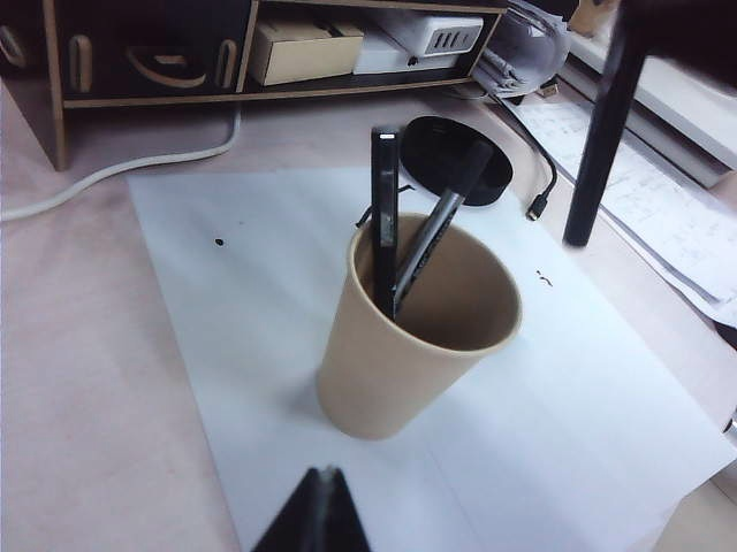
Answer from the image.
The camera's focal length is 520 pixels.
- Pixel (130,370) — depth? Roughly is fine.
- 0.24 m
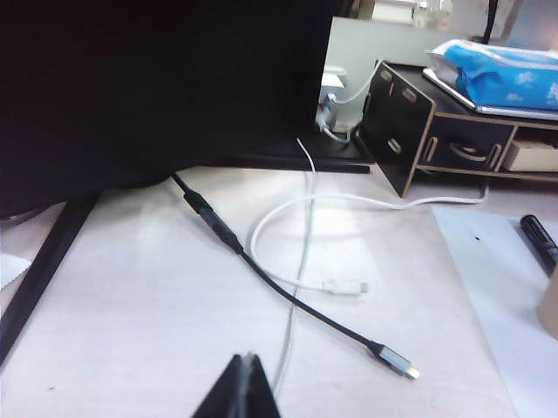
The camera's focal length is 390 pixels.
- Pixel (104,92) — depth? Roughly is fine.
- 0.30 m
